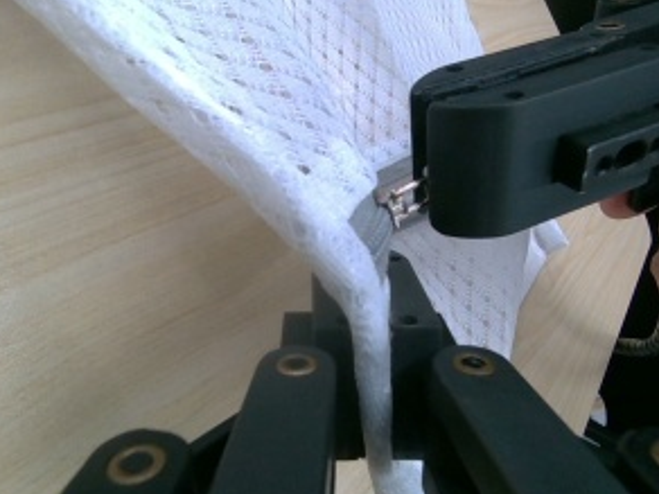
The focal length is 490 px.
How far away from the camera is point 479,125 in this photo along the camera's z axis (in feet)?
0.240

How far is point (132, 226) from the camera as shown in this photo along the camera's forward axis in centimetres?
13.0

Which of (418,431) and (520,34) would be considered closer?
(418,431)

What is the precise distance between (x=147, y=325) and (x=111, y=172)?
0.140 ft

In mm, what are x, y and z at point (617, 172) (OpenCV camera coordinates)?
(44, -12, 77)

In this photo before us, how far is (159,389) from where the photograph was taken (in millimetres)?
123

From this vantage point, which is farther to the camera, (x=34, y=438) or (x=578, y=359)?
(x=578, y=359)

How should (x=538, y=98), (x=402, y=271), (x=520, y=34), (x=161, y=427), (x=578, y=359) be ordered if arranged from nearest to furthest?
(x=538, y=98) → (x=402, y=271) → (x=161, y=427) → (x=578, y=359) → (x=520, y=34)

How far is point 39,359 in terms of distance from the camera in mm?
107

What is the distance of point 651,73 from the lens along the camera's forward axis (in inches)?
3.05

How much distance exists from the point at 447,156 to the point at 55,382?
0.318ft

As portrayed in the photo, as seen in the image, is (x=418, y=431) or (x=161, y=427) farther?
(x=161, y=427)

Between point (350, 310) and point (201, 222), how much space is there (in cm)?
7.9

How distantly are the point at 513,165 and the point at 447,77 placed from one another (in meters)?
0.021

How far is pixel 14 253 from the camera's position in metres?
0.109

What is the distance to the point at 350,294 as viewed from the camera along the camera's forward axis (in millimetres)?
80

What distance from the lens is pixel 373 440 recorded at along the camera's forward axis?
8.2 cm

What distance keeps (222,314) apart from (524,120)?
0.099 metres

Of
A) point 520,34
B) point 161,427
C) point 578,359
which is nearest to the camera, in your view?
point 161,427

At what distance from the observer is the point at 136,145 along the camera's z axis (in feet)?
0.450

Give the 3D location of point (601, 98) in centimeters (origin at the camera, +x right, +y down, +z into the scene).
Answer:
(4.1, -2.2, 7.5)

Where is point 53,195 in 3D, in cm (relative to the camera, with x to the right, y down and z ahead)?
(-6.8, -1.3, 11.8)

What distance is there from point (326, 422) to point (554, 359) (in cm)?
25.1
